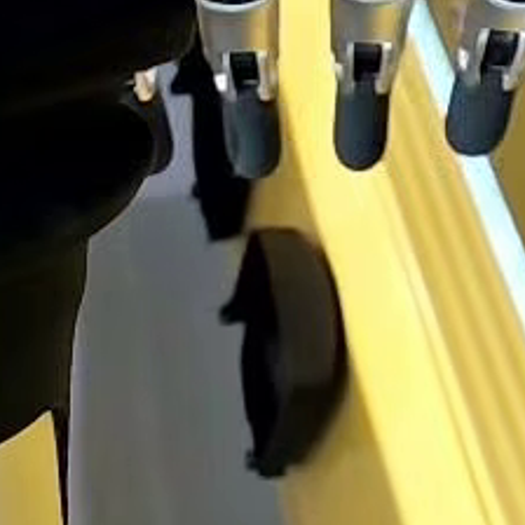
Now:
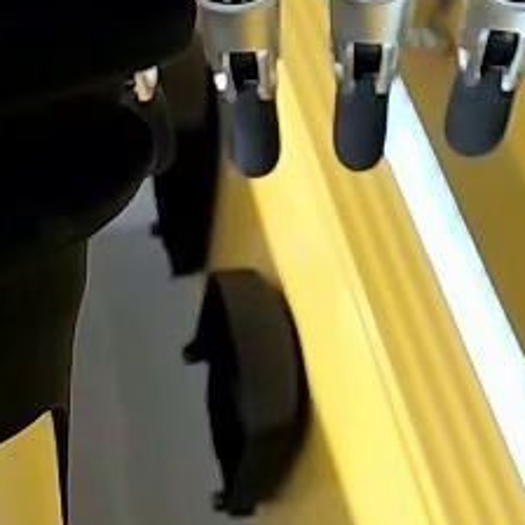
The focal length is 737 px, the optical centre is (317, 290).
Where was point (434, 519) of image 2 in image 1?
[478, 481]
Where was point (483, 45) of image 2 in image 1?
on the gripper
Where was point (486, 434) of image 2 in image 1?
out of view
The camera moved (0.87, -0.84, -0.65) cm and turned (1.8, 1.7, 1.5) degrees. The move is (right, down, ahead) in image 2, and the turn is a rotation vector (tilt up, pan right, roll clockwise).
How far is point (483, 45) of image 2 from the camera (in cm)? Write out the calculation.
Same point in image 1: it moves with the camera, so can't triangulate
Depth ≈ 13.9 cm
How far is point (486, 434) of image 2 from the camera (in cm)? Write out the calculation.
Same point in image 1: out of view, so can't triangulate
Depth ≈ 28.7 cm
